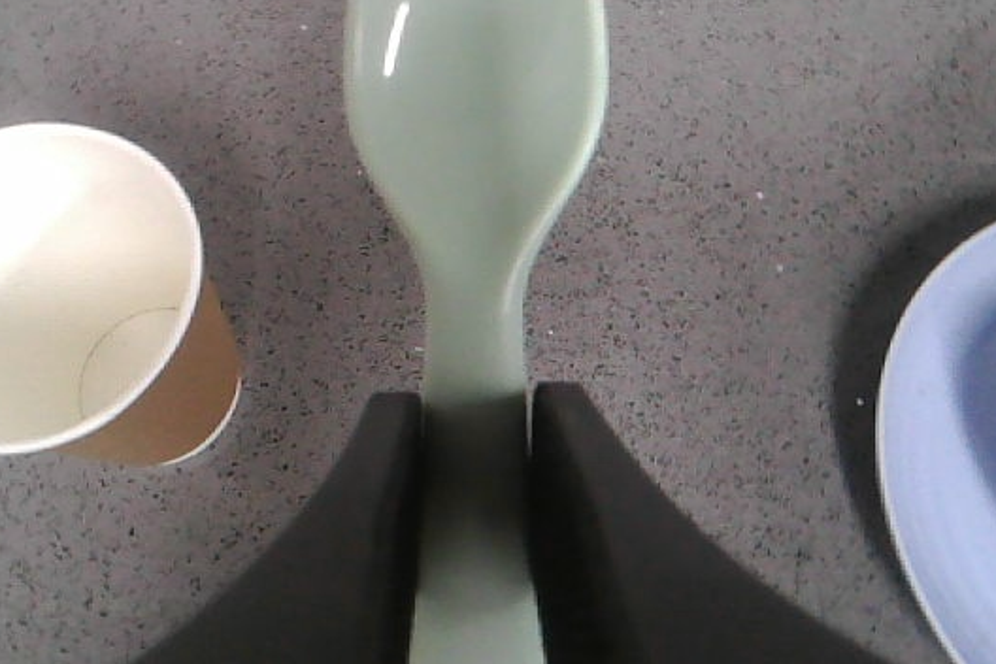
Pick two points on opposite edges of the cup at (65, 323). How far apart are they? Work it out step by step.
Real size ≈ 8.3 cm
Edge pixels: (65, 125), (65, 451)
Apparent size = 451 - 125 = 326 px
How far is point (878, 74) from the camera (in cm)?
42.2
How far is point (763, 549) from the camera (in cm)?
33.6
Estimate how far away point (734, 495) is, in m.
0.34
